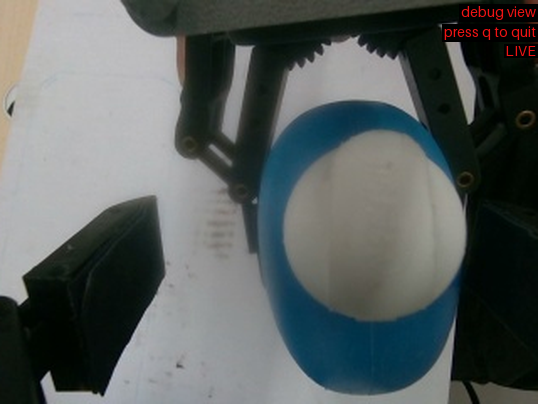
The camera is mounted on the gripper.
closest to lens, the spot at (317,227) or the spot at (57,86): The spot at (317,227)
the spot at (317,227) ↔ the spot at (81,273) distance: 4.7 centimetres
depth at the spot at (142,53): 41.5 centimetres
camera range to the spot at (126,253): 8.5 centimetres
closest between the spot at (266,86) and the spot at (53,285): The spot at (53,285)
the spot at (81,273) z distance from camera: 6.9 centimetres
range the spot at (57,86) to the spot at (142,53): 10.6 centimetres
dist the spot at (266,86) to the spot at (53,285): 8.0 centimetres
